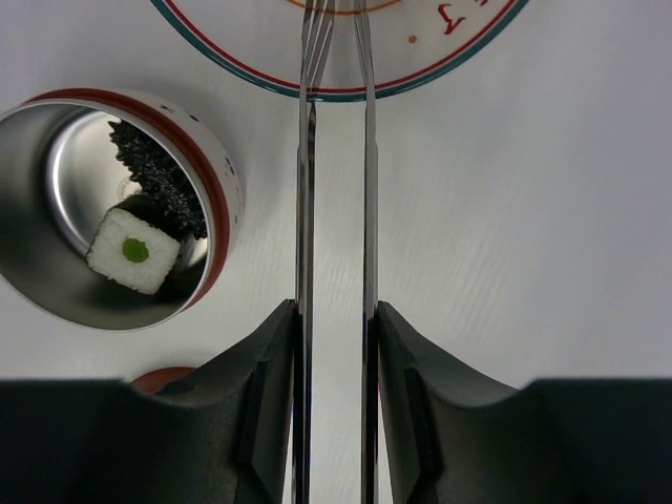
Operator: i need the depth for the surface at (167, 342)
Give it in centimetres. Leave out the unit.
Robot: 27.2
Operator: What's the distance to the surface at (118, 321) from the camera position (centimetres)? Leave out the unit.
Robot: 21.1
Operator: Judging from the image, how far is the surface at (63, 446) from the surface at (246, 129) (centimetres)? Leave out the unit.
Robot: 20.5
